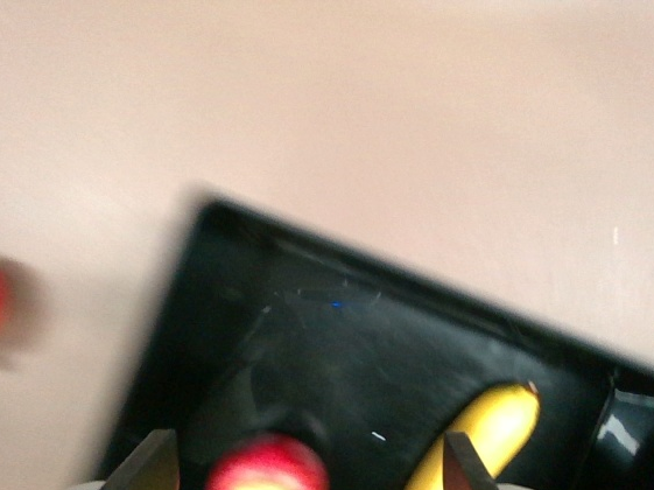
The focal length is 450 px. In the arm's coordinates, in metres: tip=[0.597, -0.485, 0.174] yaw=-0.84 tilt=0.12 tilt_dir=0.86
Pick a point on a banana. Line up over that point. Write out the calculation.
Banana: pixel (499, 420)
Going straight down, the gripper lands at: (329, 375)
Error right in the picture ≈ 0.116 m
Error up in the picture ≈ -0.028 m
Picture right, in the arm's axes = (cos(yaw), sin(yaw)) = (cos(-0.84), sin(-0.84)) = (0.667, -0.745)
Picture up, in the arm's axes = (-sin(yaw), cos(yaw)) = (0.745, 0.667)
Move = error right · picture right + error up · picture up = 0.116 · (0.667, -0.745) + (-0.028) · (0.745, 0.667) = (0.057, -0.105) m
Goal = tip + move = (0.597, -0.485) + (0.057, -0.105) = (0.654, -0.590) m
Length of the move = √(0.057² + (-0.105)²) = 0.119 m
Lined up to begin with (within 0.02 m)? 0.119 ≥ 0.02, so no
